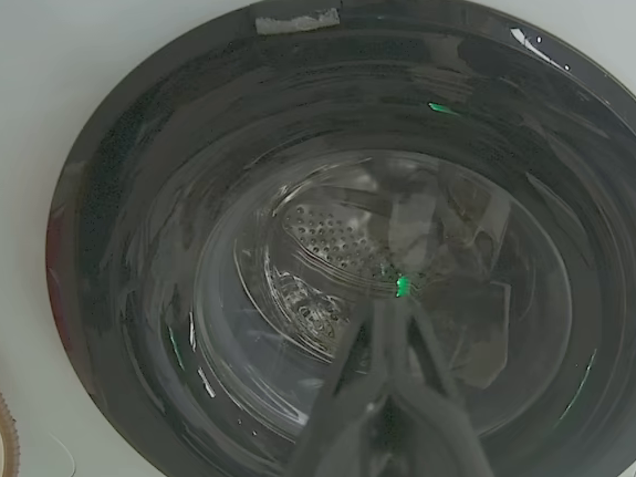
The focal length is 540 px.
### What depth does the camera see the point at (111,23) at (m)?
0.37 meters.

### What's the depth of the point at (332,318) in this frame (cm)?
51 centimeters.

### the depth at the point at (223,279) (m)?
0.46 meters.

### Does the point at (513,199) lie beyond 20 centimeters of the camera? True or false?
True.

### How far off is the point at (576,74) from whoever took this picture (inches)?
12 inches.

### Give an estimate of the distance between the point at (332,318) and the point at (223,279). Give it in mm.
109 millimeters.

